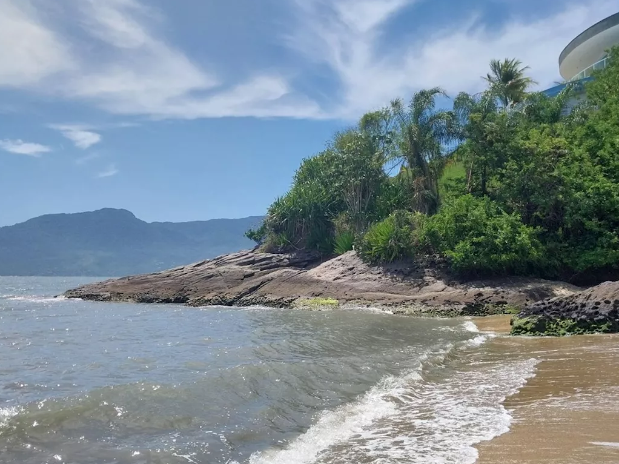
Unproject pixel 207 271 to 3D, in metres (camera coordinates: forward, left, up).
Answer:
(33.37, 6.39, -2.47)

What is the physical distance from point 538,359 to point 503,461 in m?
5.40

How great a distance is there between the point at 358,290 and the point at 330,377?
16.7 meters

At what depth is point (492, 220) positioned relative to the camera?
22385 millimetres

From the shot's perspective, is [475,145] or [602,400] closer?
[602,400]

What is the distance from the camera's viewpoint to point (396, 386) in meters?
7.56

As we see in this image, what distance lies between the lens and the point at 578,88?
3510 centimetres

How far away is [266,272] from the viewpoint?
31.2 metres

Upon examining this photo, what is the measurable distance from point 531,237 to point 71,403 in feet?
64.9

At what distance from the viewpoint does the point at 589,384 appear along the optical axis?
668 cm

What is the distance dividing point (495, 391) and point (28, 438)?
5507 millimetres

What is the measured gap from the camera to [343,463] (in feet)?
14.7

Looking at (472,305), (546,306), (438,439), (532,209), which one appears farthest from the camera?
(532,209)

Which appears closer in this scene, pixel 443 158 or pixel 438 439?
pixel 438 439

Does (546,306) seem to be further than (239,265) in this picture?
No

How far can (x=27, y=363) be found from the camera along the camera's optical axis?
32.2 ft

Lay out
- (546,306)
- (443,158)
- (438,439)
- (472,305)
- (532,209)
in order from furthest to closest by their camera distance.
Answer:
(443,158), (532,209), (472,305), (546,306), (438,439)

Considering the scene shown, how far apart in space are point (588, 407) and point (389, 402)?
233cm

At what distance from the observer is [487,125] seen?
25810 mm

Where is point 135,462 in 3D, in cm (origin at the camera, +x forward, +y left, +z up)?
(473, 155, -207)

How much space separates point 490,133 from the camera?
25604mm

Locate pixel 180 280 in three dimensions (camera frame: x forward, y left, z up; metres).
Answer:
(32.99, 7.99, -3.04)

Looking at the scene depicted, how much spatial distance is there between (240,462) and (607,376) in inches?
207
